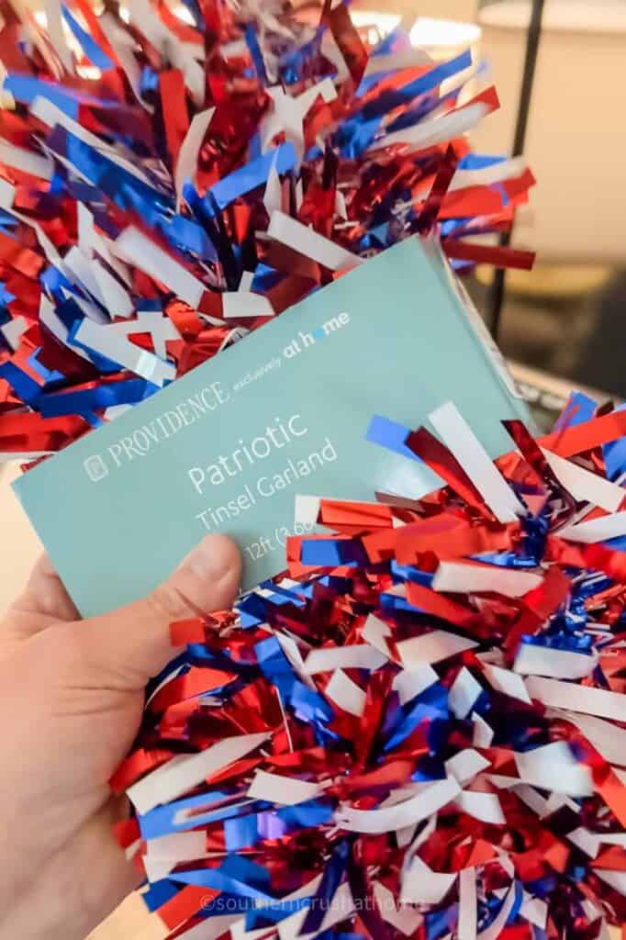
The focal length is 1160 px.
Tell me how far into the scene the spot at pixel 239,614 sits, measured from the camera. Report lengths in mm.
380 mm, roughly.
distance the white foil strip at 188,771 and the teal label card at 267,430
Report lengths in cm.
~11.0 cm
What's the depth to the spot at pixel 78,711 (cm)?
Close to 40.2 cm.
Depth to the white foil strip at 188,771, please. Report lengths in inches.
The white foil strip at 188,771 sits about 14.5 in away.
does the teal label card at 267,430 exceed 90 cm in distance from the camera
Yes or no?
no
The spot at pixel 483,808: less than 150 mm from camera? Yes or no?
no
